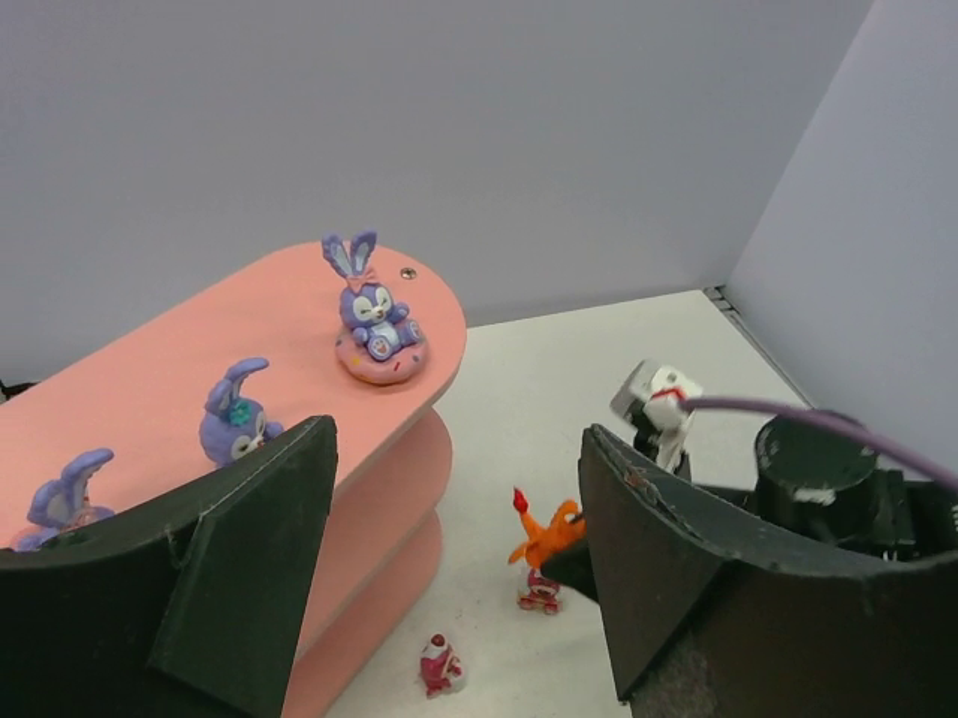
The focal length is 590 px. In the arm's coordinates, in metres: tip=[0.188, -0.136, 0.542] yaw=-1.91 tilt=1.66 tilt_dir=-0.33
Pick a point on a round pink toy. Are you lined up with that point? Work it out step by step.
Round pink toy: at (380, 344)
Spot straight below the gripper: (421, 672)
Error right in the picture ≈ -0.042 m
Error up in the picture ≈ 0.178 m
Picture right, in the arm's axes = (cos(yaw), sin(yaw)) = (cos(-1.91), sin(-1.91)) = (-0.333, -0.943)
Picture up, in the arm's axes = (-sin(yaw), cos(yaw)) = (0.943, -0.333)
Move = error right × picture right + error up × picture up = -0.042 × (-0.333, -0.943) + 0.178 × (0.943, -0.333) = (0.182, -0.020) m
Goal = tip + move = (0.188, -0.136) + (0.182, -0.020) = (0.370, -0.156) m
Length of the move = √(0.182² + (-0.020)²) = 0.183 m
Lined up (within 0.02 m)? 0.183 ≥ 0.02, so no
